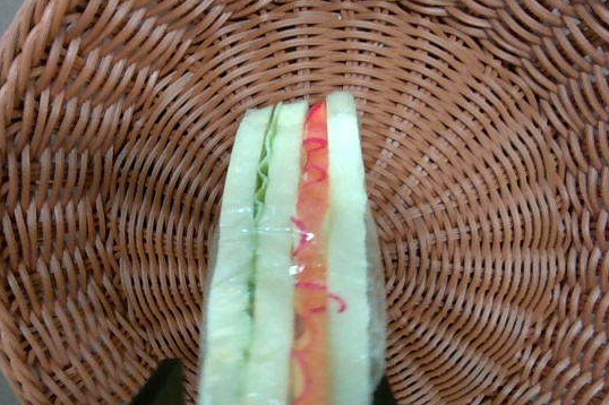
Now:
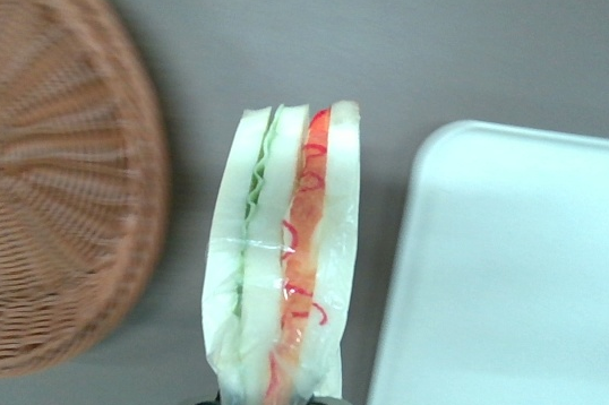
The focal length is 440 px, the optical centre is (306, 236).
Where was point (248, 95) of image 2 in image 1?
out of view
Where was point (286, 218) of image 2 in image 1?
moved
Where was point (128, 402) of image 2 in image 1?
out of view
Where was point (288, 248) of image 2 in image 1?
moved
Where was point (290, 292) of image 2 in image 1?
moved
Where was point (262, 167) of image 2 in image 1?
moved
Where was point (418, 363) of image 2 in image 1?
out of view
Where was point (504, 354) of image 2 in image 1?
out of view
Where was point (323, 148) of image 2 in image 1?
moved
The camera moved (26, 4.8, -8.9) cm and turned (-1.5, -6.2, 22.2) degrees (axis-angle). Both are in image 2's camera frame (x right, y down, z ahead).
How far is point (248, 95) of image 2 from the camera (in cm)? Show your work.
Match in image 1: out of view, so can't triangulate
Depth: about 28.9 cm
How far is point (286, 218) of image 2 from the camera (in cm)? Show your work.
Match in image 1: it moved, so can't triangulate
Depth: about 13.4 cm
